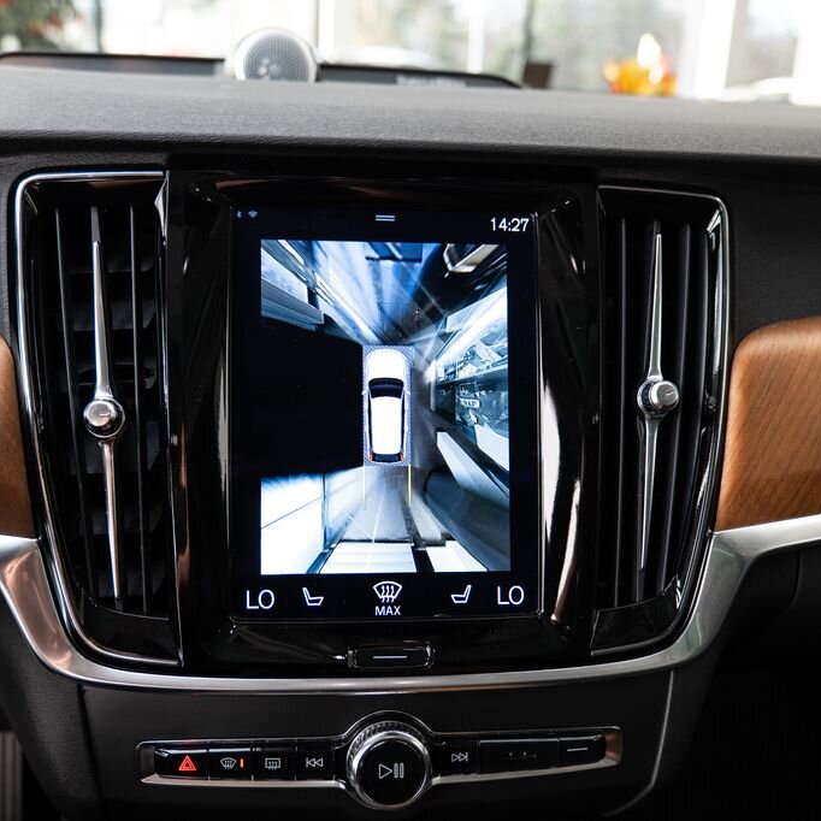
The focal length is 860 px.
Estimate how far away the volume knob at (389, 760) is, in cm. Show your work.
Edge pixels: (387, 721), (387, 810)
Real span ≈ 3.8 cm
Apparent span = 810 - 721 = 89 px
Distance = focal length × real span / apparent span = 860 × 3.8 / 89 = 36.7 cm
